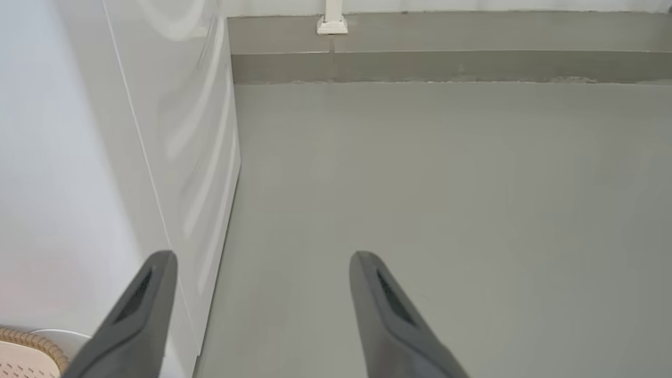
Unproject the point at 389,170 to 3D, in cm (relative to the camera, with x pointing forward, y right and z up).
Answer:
(82.8, 9.0, 3.1)

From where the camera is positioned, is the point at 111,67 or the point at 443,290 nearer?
the point at 111,67

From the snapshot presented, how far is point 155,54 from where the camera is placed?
1.082 ft

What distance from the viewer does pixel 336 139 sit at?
0.91 metres

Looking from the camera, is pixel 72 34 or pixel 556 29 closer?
pixel 72 34

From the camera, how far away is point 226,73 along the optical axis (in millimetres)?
651

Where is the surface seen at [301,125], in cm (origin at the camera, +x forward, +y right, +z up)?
(93.7, -7.5, 13.3)

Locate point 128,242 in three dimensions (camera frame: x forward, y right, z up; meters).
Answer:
(0.291, -0.148, -0.037)

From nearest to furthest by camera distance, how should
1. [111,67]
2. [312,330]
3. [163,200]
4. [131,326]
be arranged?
[131,326], [111,67], [163,200], [312,330]

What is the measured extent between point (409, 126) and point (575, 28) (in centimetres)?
53.8

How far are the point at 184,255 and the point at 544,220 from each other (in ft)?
1.87

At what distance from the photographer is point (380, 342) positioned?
8.9 centimetres

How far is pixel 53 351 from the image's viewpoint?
33.3 centimetres

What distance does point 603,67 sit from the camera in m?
1.10

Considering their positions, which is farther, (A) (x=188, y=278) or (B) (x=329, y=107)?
(B) (x=329, y=107)

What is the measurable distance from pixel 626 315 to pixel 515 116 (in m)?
0.50

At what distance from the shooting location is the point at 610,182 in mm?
832

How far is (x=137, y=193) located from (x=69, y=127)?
0.07 m

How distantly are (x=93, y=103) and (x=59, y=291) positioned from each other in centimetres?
18.7

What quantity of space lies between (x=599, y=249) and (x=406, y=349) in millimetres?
717

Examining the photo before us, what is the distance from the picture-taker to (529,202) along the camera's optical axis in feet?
2.54

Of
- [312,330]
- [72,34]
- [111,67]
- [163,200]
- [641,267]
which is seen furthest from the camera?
[641,267]

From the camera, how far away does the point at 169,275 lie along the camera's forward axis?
0.09 m
